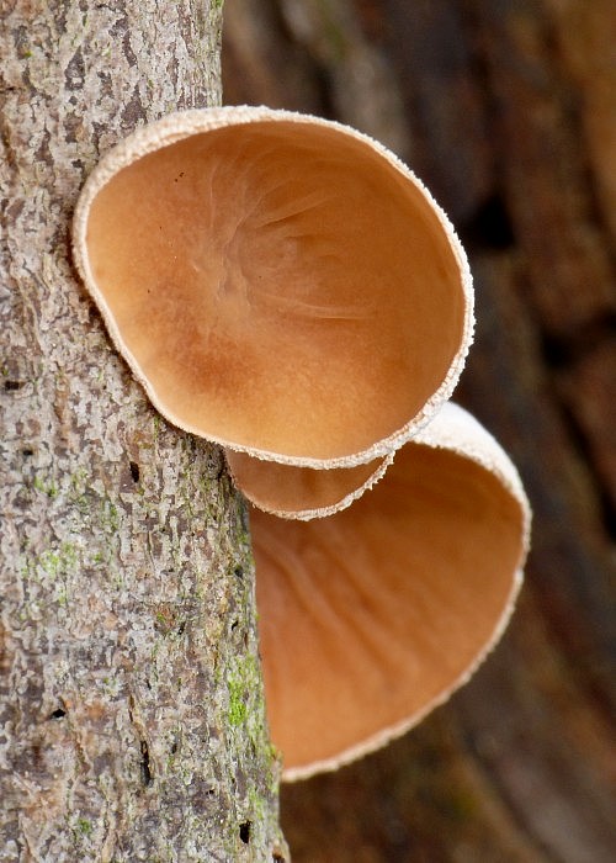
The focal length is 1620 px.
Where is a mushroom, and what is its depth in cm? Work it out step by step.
Pixel: (276, 281)
Endpoints: (99, 167), (446, 396)
Apparent size = sqrt((446 - 99)^2 + (396 - 167)^2) = 416 px
Real size: about 2.4 cm
Depth = focal length * real size / apparent size = 1620 * 2.4 / 416 = 9.3 cm
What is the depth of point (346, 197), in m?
0.09
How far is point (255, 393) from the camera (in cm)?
9.5
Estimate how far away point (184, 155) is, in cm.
8.9
